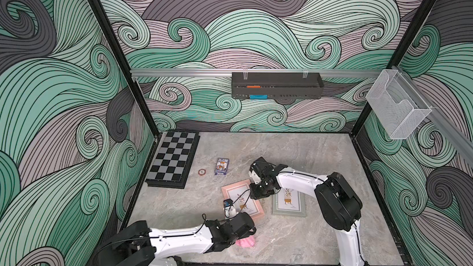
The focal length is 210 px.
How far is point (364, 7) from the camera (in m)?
0.778
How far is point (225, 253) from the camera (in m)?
0.815
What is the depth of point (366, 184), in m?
1.018
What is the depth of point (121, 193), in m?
0.948
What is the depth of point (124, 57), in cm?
91.7
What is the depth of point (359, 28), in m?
0.845
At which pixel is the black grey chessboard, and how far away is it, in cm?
(170, 166), 103.8 cm
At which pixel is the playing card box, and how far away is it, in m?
(221, 168), 1.051 m
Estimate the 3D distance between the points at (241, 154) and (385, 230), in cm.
73.5
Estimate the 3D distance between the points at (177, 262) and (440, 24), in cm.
119.9
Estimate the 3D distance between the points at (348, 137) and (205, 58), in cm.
89.2
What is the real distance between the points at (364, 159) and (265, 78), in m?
0.727
